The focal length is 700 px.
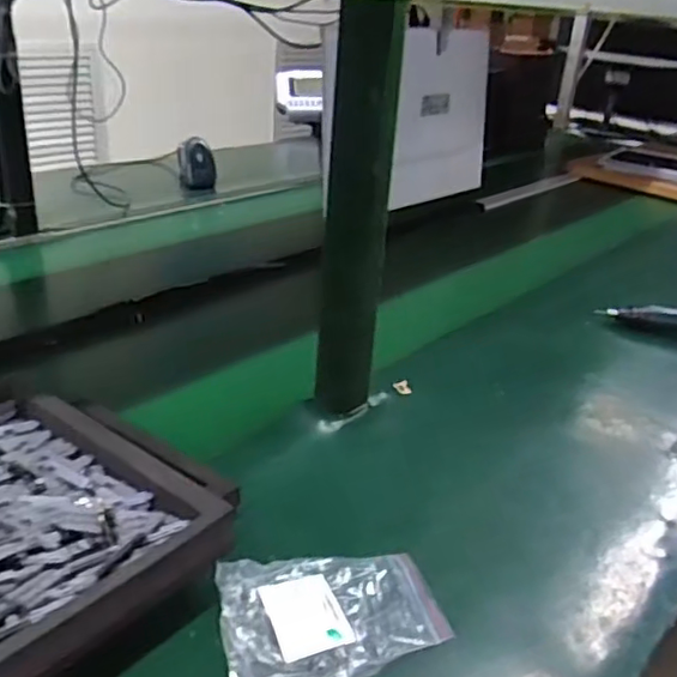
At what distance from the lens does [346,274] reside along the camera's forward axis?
2.242 feet

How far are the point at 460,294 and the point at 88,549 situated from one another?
802mm

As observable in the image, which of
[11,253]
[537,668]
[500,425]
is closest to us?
[537,668]

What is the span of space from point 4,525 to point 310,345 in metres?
0.353

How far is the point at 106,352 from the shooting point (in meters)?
0.983

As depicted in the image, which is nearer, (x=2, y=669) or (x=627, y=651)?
(x=2, y=669)

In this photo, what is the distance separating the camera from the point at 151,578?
45.9 cm

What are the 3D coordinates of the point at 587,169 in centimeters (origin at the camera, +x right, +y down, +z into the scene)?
(61.2, -41.5, 170.9)

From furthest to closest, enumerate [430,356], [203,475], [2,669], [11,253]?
[11,253] → [430,356] → [203,475] → [2,669]

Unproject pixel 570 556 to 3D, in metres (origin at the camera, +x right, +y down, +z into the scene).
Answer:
(0.206, 0.193, 0.621)

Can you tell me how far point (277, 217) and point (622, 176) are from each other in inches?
32.00

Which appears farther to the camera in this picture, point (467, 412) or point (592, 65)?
point (592, 65)

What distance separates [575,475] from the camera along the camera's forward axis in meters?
0.696

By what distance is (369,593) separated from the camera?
520 millimetres

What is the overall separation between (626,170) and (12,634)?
1.555 m

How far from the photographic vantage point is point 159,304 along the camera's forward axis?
1.015m

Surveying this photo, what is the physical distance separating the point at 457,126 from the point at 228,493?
795mm

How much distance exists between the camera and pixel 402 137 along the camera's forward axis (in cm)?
112.9

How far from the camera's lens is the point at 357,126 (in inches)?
24.01

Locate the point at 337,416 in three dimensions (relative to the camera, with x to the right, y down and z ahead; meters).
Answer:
(-0.001, 0.080, 0.726)

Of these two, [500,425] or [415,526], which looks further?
[500,425]

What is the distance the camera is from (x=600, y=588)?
589mm

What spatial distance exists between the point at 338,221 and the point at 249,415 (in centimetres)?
22.4
